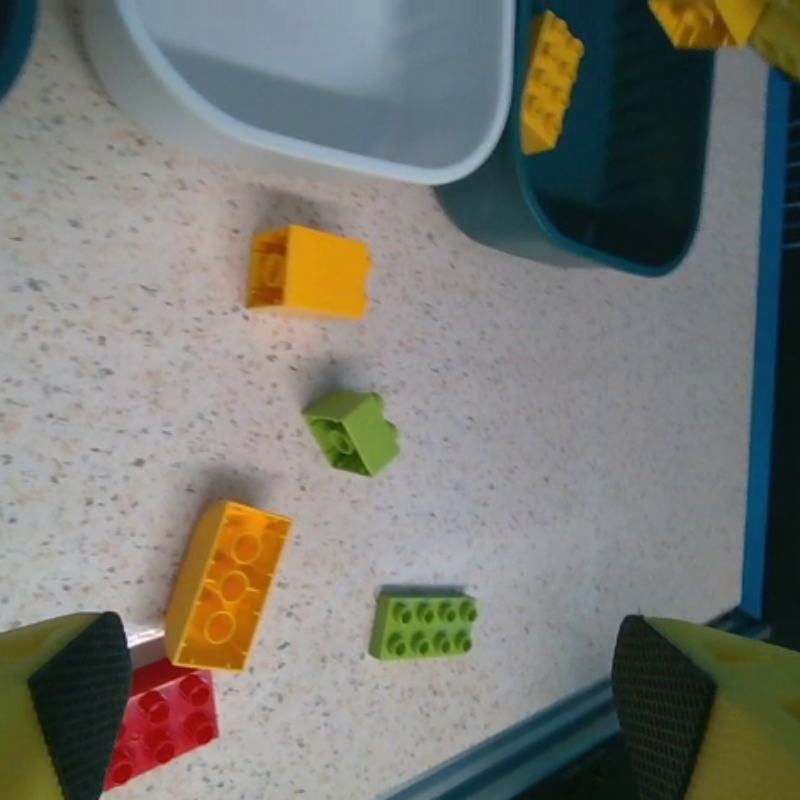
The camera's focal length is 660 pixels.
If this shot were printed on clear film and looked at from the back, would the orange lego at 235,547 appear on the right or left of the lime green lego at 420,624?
right
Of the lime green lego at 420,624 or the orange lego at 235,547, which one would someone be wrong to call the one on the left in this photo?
the lime green lego
